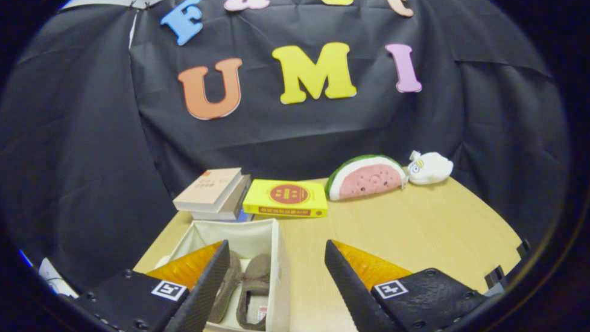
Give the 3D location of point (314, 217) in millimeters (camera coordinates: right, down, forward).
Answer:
(61, 186, 591)

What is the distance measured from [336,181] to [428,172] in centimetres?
38.1

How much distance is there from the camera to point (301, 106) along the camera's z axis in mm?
863

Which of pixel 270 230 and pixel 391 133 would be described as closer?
pixel 270 230

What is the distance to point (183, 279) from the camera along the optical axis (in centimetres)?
7.8

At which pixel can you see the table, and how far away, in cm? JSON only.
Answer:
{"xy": [411, 229], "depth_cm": 46.8}

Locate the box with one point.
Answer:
(280, 276)

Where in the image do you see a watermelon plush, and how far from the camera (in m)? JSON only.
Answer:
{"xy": [367, 178], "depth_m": 0.637}

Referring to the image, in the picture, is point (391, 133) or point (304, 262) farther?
point (391, 133)

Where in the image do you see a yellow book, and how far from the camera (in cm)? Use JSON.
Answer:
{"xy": [286, 198], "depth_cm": 62.3}

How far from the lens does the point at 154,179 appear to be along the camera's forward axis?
841mm

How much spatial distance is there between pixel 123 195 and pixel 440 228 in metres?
1.28

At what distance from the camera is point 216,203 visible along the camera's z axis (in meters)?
0.54

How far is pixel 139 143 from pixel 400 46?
59.90 inches

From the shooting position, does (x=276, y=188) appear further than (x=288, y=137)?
No

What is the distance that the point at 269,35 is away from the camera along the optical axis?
0.73m

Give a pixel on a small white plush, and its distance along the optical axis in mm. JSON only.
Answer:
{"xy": [429, 167], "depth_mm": 625}

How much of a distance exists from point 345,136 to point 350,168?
0.31 m

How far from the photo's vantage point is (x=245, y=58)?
78.0cm

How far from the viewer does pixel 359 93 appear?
2.744ft

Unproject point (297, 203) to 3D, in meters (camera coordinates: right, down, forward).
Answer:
(0.007, 0.133, 0.600)

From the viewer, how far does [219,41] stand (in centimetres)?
74.2
